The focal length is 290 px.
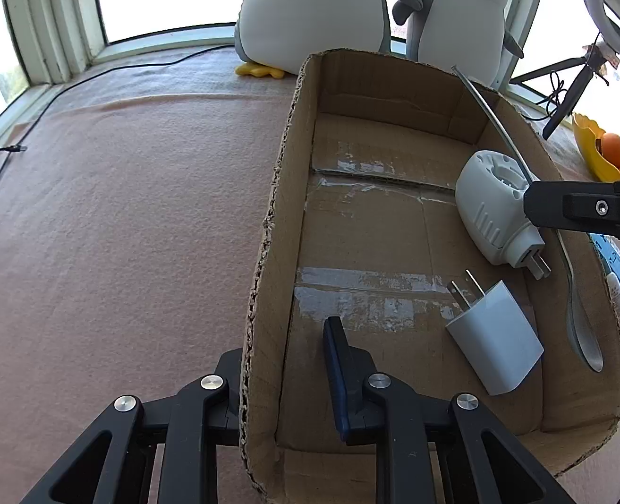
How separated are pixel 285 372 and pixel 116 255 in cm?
12.1

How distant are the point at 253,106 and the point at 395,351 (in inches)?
9.06

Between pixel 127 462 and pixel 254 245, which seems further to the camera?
pixel 254 245

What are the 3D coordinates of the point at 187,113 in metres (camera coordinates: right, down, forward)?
(-0.112, -0.129, 0.231)

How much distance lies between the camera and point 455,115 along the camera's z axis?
0.215 m

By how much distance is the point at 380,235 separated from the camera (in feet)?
0.547

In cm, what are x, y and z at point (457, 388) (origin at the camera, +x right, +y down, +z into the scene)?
(7.5, 6.7, 12.1)

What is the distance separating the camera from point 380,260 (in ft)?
0.518

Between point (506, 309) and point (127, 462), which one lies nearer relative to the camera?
point (127, 462)

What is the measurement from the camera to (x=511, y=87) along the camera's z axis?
1.168ft

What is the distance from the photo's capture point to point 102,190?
0.575 feet

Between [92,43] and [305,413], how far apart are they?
1.937 ft

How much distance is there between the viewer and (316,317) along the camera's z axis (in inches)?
5.40

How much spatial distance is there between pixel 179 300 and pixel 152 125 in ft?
0.580

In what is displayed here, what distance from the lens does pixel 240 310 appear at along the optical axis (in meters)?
0.141

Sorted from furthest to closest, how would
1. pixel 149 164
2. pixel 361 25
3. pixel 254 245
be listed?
pixel 361 25
pixel 149 164
pixel 254 245

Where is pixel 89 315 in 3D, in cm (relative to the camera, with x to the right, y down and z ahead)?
(-12.3, 3.6, 12.7)

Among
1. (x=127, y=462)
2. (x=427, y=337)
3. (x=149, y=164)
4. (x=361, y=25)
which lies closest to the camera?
(x=127, y=462)

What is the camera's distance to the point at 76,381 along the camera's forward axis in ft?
0.349

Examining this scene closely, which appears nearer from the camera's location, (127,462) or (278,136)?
(127,462)

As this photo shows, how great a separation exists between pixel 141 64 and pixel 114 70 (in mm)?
49

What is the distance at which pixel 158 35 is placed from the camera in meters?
0.333

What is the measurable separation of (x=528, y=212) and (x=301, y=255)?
0.387ft
